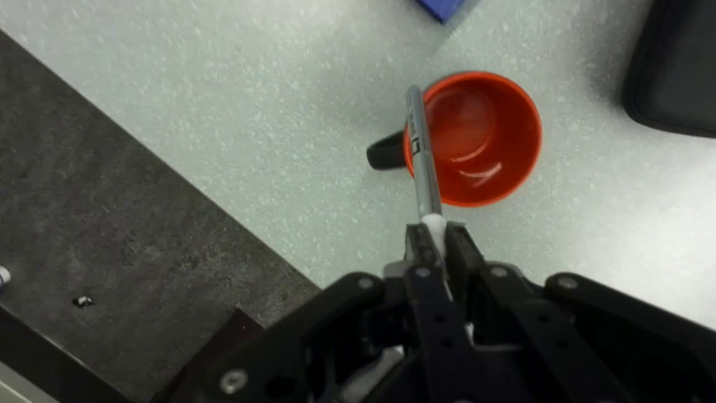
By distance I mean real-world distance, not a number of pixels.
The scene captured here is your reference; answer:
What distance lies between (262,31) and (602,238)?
1.143 feet

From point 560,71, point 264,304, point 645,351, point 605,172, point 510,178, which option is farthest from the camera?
point 264,304

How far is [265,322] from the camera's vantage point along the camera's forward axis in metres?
1.346

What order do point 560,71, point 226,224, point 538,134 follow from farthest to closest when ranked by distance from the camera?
point 226,224 > point 560,71 > point 538,134

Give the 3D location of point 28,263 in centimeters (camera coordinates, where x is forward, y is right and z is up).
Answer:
(135.1, -108.8, -20.1)

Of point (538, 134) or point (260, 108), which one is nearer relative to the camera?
point (538, 134)

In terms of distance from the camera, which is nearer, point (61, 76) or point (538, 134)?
point (538, 134)

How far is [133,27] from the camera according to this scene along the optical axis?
350 millimetres

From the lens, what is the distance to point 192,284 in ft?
4.332

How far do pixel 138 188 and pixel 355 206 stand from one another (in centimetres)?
106.6

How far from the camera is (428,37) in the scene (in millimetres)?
329

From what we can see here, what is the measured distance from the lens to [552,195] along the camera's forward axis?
0.362 metres

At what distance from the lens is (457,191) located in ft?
0.998

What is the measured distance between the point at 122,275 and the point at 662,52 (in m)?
1.479

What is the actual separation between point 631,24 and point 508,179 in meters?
0.155

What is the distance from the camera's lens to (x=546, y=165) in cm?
35.4

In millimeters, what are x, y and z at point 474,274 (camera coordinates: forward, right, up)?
(132, 37, -23)

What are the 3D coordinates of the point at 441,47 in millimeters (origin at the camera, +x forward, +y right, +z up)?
(330, 65, 125)

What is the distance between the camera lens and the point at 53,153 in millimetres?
1204

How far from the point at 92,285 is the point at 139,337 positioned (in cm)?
23.6

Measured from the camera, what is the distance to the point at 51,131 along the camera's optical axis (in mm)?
1181

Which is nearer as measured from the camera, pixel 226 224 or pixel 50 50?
pixel 50 50

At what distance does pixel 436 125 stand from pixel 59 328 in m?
1.640
